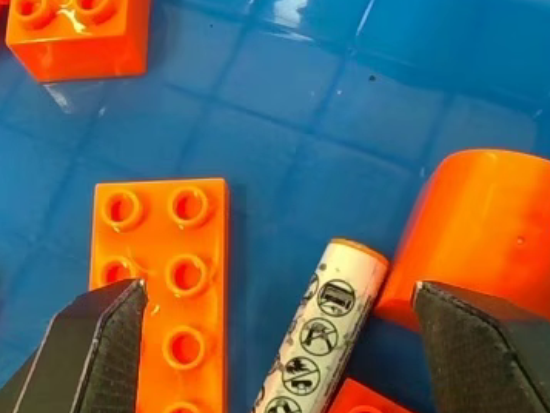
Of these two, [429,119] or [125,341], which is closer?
[125,341]

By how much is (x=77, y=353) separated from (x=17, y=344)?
0.276ft

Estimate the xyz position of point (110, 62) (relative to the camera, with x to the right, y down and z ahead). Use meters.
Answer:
(-0.044, -0.038, 0.160)

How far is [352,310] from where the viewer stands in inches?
5.20

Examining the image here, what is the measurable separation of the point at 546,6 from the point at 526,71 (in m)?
0.019

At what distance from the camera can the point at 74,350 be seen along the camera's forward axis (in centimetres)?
7.1

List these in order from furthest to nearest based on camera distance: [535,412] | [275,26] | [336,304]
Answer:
[275,26], [336,304], [535,412]

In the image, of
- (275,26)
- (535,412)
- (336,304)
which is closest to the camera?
(535,412)

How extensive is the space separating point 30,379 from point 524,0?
5.89 inches

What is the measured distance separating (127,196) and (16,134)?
46mm

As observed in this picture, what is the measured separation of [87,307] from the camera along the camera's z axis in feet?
0.272

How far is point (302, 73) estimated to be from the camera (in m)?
0.163

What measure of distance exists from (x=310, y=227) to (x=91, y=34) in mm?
72

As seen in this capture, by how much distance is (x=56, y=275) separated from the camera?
149 millimetres

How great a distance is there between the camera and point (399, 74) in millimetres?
160

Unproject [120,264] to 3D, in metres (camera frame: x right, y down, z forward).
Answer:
(-0.035, 0.013, 0.136)

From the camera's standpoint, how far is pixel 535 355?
75 millimetres

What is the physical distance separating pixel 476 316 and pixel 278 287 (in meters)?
0.066

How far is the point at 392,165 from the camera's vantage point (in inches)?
6.03

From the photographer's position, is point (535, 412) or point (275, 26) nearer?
point (535, 412)

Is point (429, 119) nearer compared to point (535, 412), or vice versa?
point (535, 412)

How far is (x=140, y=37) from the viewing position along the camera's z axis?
16.2 centimetres

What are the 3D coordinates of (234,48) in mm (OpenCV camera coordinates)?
(-11, -42, 166)
